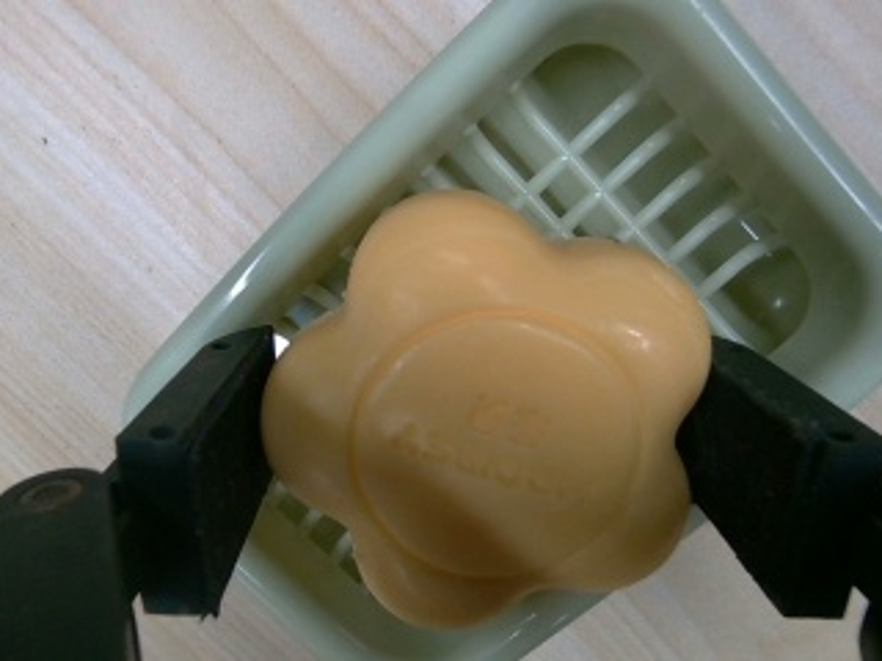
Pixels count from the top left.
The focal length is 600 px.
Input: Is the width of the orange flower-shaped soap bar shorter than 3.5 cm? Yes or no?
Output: No.
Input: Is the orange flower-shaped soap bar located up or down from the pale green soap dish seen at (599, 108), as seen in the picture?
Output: Down.
